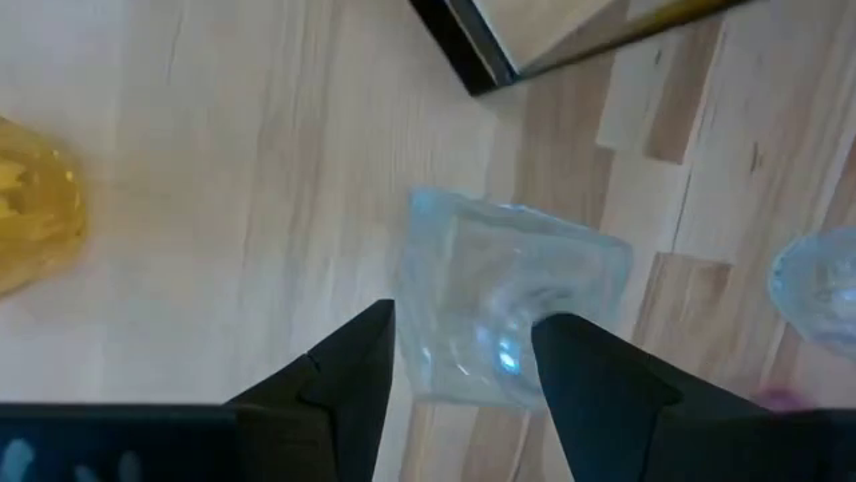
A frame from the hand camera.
Question: need to line the fingers up with the yellow vase, which way, left or right?
Answer: left

Question: how much further forward from the gripper tips to the yellow vase
Answer: around 2.8 cm

